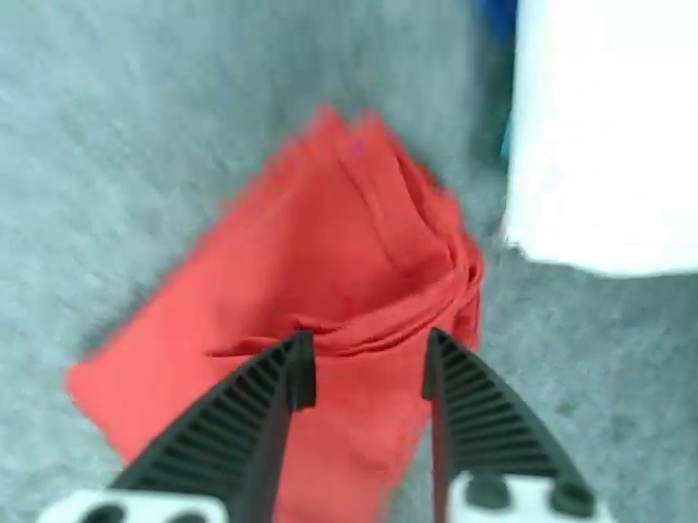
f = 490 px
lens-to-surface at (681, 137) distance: 14 cm
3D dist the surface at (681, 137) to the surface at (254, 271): 16 cm
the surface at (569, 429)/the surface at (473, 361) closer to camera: The surface at (473, 361)
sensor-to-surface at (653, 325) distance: 21 cm
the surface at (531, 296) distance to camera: 21 cm
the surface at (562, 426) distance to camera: 21 cm
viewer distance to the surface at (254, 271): 21 cm
